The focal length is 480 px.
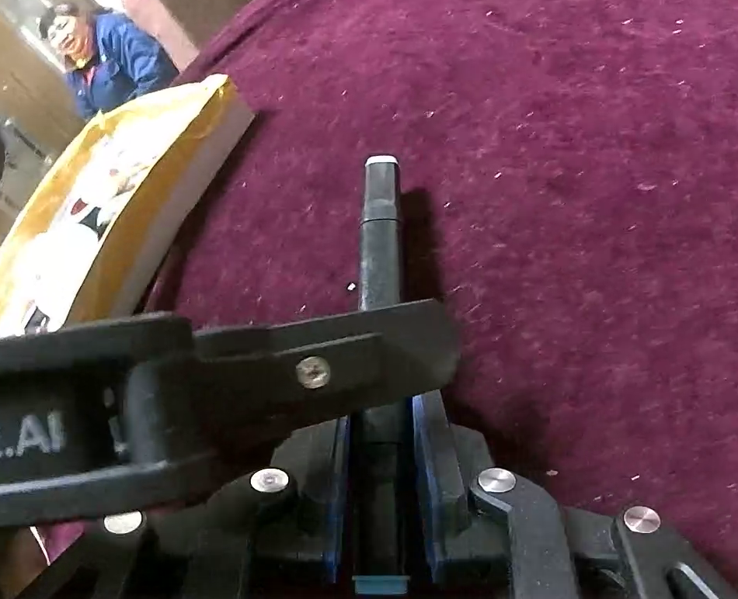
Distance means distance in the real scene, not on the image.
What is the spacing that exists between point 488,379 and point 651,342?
0.153 ft

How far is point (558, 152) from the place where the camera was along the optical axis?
0.513 feet

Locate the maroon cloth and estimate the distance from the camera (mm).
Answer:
(694, 157), 126 mm

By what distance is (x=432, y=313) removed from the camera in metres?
0.100

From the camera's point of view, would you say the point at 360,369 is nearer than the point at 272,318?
Yes

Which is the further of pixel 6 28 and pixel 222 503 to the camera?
pixel 6 28

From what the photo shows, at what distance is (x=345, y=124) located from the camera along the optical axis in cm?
23.5

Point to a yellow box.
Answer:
[112, 204]

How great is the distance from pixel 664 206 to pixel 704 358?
0.167ft

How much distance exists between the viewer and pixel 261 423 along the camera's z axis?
66 millimetres

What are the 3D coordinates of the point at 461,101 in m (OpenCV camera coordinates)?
(0.041, -0.089, 0.199)

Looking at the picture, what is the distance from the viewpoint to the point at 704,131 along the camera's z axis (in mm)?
127

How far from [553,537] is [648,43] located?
198 millimetres

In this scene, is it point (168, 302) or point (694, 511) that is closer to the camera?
point (694, 511)

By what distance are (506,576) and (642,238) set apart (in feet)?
0.340

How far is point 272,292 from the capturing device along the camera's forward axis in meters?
0.193

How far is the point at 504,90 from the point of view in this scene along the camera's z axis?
0.616 ft

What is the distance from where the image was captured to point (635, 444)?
9.9cm

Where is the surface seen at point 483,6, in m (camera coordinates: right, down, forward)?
(0.067, -0.172, 0.237)
